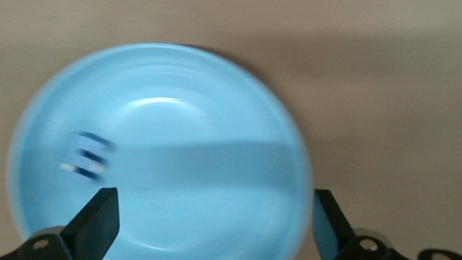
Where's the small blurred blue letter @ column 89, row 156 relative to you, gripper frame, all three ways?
3.7 inches to the left, 0.2 inches up and 2.7 inches forward to reach the small blurred blue letter @ column 89, row 156.

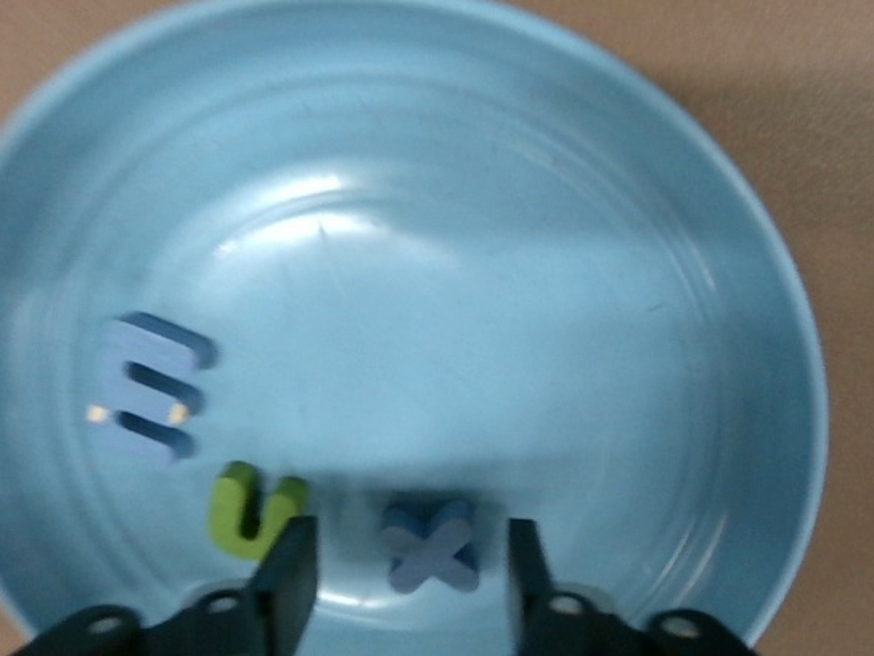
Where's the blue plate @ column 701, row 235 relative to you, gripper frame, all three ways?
2.4 inches to the right, 3.4 inches up and 1.2 inches back to reach the blue plate @ column 701, row 235.

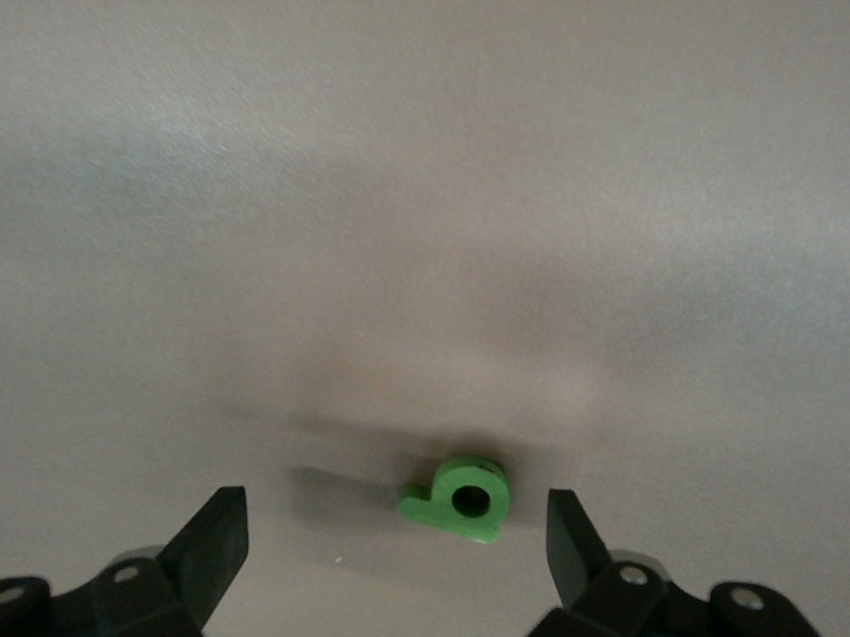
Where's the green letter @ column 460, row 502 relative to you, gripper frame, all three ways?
0.8 inches to the right, 0.3 inches up and 0.1 inches back to reach the green letter @ column 460, row 502.

